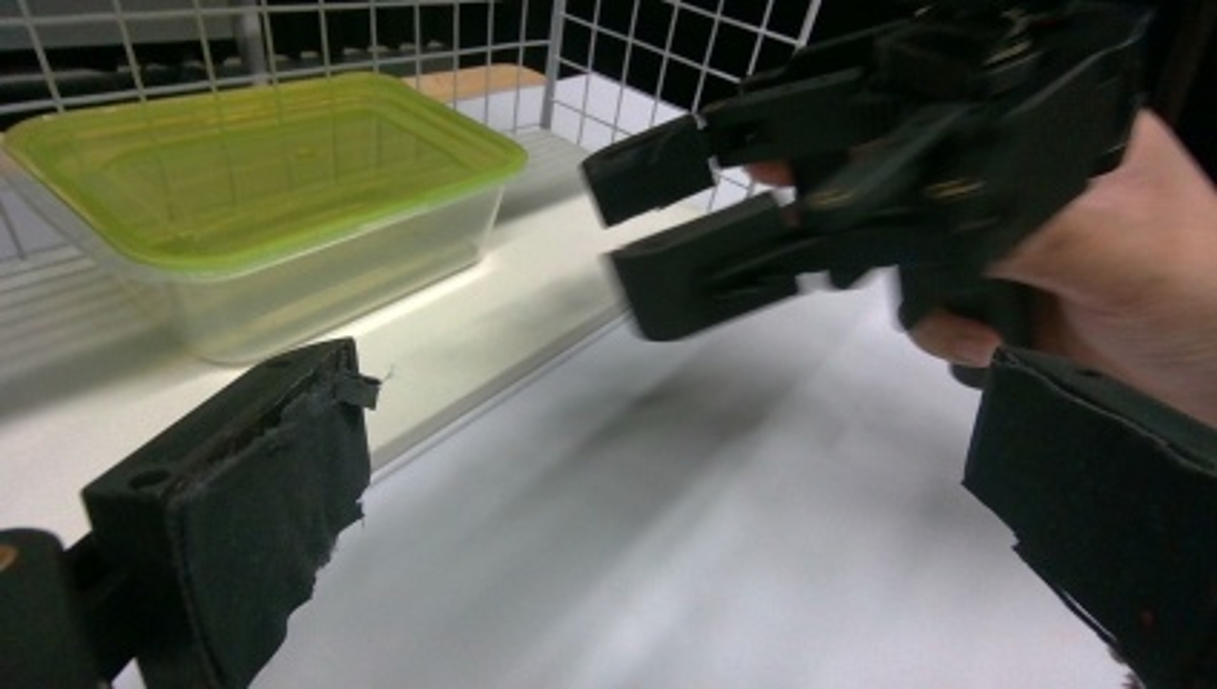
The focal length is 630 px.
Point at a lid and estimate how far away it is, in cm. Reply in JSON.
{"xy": [222, 179], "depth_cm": 26.7}
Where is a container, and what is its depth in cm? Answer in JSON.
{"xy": [279, 202], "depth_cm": 28.1}
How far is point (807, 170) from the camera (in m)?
0.192
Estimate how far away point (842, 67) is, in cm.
19.0
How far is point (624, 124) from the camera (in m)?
0.462
